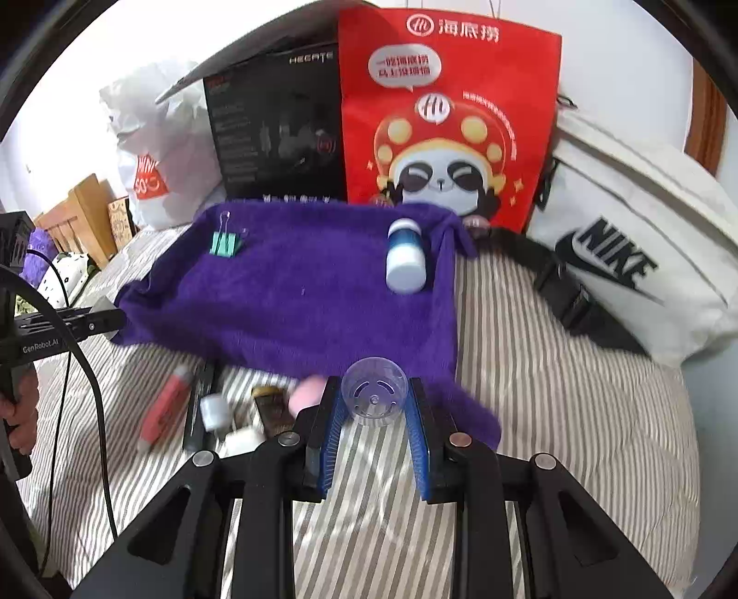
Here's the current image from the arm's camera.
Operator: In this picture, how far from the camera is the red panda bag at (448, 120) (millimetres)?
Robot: That's 236 millimetres.
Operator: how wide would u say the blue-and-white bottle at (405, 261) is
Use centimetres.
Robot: Probably around 4 centimetres.
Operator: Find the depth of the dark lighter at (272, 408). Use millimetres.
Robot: 181 millimetres or so.
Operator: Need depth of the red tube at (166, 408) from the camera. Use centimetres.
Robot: 17 centimetres, roughly.
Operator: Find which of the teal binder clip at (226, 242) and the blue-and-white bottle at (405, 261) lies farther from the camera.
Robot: the teal binder clip
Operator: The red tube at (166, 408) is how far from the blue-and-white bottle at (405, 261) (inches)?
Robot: Close to 9 inches.
